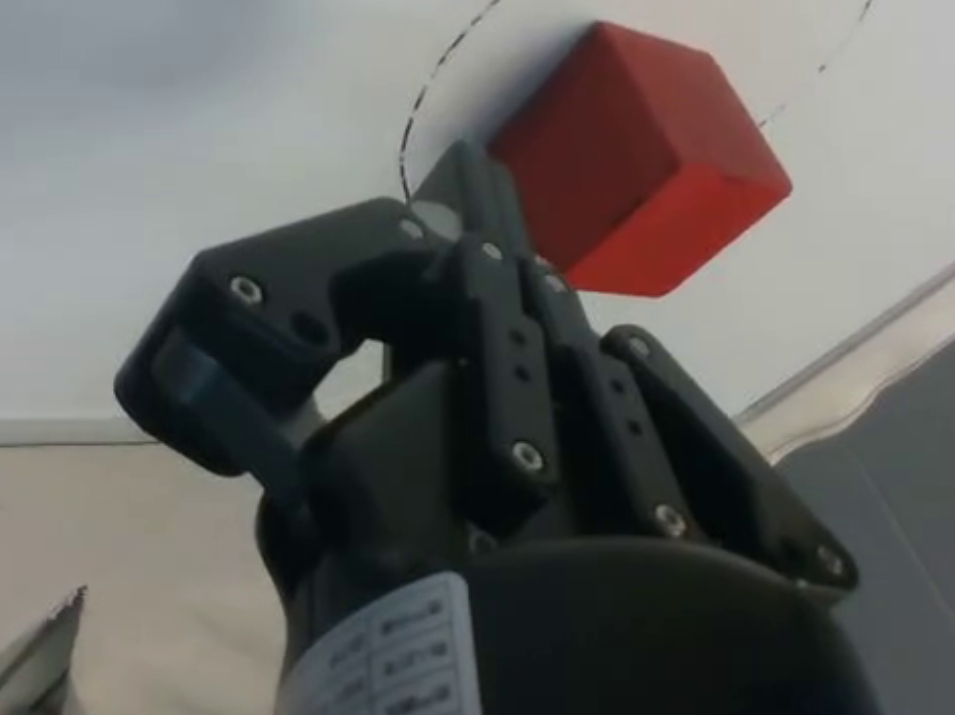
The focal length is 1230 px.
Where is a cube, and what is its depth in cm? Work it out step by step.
Position in the image: (641, 167)
Edges: (553, 66), (711, 259)
Apparent size = sqrt((711 - 553)^2 + (259 - 66)^2) = 249 px
True size ≈ 6.8 cm
Depth = focal length * true size / apparent size = 1230 * 6.8 / 249 = 33.6 cm
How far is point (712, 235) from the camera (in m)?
0.332
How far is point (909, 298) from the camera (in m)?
0.561
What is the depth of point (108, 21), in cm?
28.2
